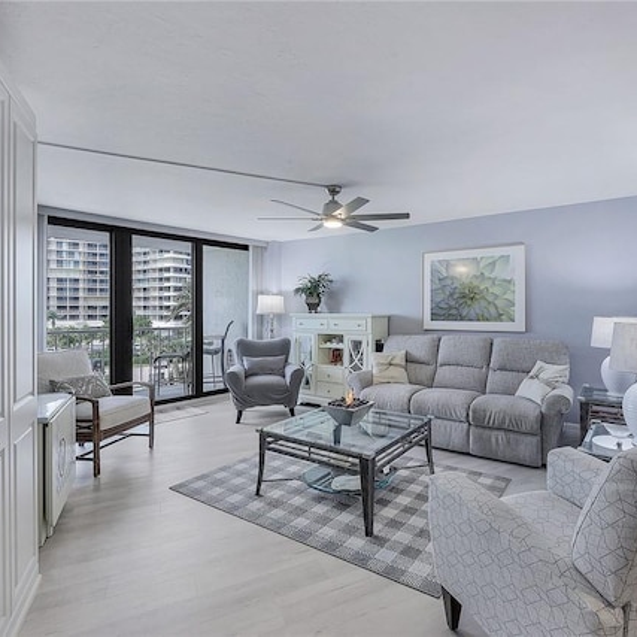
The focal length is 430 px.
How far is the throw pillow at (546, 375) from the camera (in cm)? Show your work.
Opposite edges: (529, 372), (569, 377)
Physical size ≈ 36.4 cm
Apparent size = √((569 − 529)² + (377 − 372)²) = 40 px
Depth = focal length × physical size / apparent size = 430 × 36.4 / 40 = 391.3 cm
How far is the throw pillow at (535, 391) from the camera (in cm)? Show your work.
Opposite edges: (521, 382), (547, 395)
Physical size ≈ 26.1 cm
Apparent size = √((547 − 521)² + (395 − 382)²) = 29 px
Depth = focal length × physical size / apparent size = 430 × 26.1 / 29 = 387.0 cm
